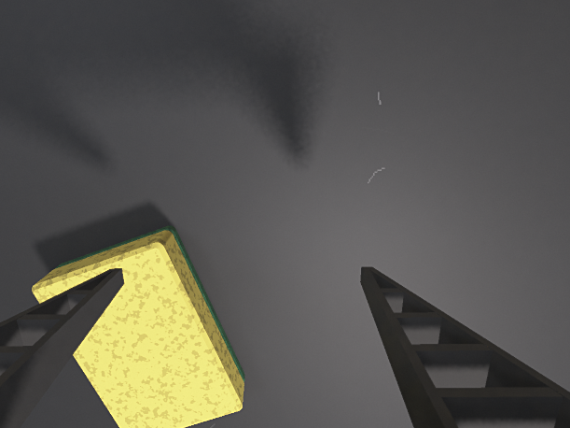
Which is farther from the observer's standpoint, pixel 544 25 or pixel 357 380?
pixel 357 380

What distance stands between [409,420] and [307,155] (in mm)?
188

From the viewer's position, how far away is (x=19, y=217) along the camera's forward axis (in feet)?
0.616

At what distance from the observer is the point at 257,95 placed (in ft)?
0.570

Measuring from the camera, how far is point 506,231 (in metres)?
0.201

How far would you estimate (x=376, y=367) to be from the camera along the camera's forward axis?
8.90 inches

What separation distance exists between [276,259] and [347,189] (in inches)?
2.14

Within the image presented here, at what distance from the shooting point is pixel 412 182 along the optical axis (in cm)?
19.0

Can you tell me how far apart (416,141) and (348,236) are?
6.0cm

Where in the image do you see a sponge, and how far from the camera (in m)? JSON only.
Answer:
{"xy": [153, 337], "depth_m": 0.183}

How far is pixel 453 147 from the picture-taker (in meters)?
0.185

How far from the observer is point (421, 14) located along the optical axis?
16.6 centimetres

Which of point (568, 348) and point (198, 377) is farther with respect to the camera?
point (568, 348)

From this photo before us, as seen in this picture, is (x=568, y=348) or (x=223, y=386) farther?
(x=568, y=348)

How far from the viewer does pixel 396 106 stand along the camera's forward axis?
178mm

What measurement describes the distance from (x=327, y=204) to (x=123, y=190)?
106 mm

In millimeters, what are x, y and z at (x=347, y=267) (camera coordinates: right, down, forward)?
(35, 30, 204)

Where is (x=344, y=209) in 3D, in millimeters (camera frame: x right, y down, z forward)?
(32, -2, 193)
